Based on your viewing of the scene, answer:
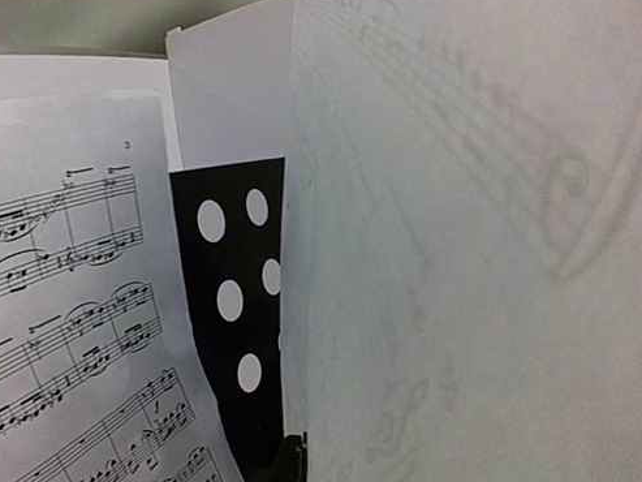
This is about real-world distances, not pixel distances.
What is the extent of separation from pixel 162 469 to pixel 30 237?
0.364 ft

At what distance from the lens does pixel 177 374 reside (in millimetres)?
182

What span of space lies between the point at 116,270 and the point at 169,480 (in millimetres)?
95

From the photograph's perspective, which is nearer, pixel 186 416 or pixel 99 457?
pixel 99 457

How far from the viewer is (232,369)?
0.22 meters

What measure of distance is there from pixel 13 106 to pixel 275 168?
0.18 m

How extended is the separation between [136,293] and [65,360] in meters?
0.04

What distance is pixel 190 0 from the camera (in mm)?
893

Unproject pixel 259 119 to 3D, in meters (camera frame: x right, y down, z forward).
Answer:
(-0.101, -0.202, 0.714)

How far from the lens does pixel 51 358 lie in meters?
0.13

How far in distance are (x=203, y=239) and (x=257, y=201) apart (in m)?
0.05

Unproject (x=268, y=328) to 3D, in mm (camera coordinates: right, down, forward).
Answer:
(-30, 52, 257)

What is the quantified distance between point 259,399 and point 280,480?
0.17 metres

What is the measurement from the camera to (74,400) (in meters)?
0.13

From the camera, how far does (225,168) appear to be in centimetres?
23.7

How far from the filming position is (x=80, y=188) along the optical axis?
14.2 centimetres

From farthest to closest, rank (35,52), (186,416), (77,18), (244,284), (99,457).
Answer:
(77,18) → (35,52) → (244,284) → (186,416) → (99,457)

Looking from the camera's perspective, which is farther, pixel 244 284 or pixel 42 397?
pixel 244 284

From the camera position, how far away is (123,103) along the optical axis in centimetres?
15.5

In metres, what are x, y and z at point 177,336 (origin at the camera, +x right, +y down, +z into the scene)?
(-0.062, 0.042, 0.185)

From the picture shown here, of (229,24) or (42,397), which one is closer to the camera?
(42,397)

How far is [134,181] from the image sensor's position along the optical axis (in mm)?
164

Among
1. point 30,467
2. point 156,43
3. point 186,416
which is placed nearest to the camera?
point 30,467
